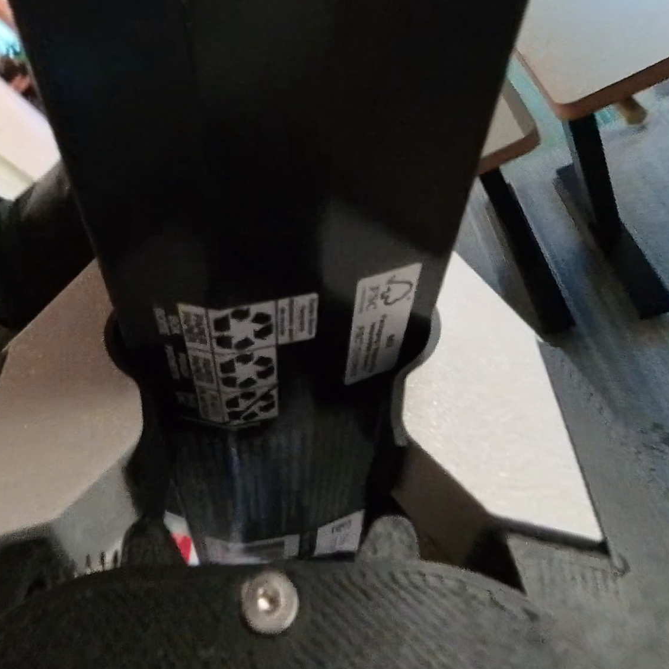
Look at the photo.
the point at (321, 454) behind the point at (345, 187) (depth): 38 mm
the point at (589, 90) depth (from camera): 641 mm
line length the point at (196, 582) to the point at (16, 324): 390 mm
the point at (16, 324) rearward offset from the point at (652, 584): 293 mm
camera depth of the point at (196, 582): 54 mm
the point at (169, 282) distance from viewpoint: 67 mm
